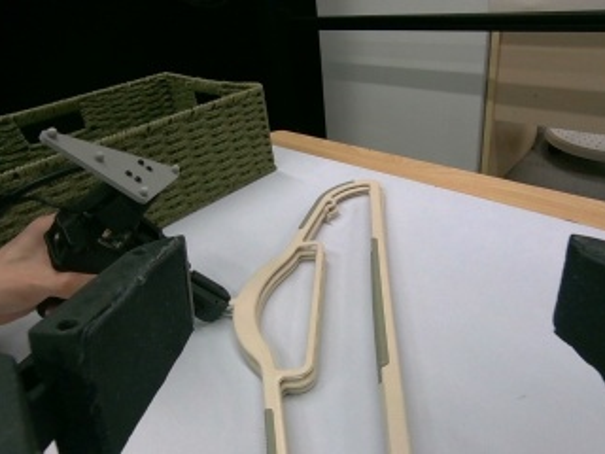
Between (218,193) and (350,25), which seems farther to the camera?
(350,25)

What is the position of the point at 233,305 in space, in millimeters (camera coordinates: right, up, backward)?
(-58, -68, -359)

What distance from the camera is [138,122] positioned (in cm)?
69.8

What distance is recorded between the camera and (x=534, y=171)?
67.30 inches

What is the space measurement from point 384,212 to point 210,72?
1.11 meters

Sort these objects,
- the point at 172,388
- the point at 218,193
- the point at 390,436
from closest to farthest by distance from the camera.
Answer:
the point at 390,436
the point at 172,388
the point at 218,193

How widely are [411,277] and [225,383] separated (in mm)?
176

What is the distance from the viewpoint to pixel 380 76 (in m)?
1.64

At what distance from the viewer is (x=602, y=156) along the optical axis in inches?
62.21

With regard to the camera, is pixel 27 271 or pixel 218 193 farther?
pixel 218 193

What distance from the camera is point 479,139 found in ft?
4.88

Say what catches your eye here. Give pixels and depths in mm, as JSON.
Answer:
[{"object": "green wicker basket", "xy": [127, 133], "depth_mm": 442}, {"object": "white table", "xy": [505, 284], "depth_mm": 332}]

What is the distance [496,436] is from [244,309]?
0.21 m

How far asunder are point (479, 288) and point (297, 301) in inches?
6.06

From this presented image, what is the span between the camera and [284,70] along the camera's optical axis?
1.57m

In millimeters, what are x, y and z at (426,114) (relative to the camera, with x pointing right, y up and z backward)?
(487, 442, -1578)

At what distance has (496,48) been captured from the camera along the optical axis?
1.32m

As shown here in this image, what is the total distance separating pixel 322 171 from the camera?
22.59 inches
